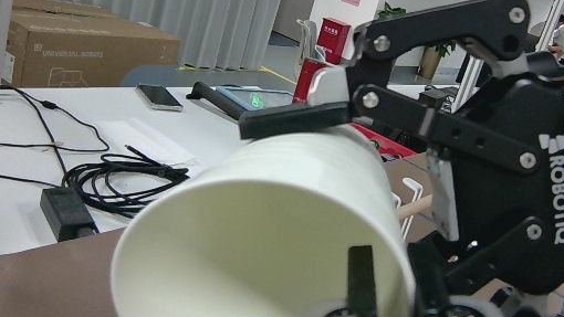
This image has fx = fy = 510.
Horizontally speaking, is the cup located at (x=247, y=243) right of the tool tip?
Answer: no
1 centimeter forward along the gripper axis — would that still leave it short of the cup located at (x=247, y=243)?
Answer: yes
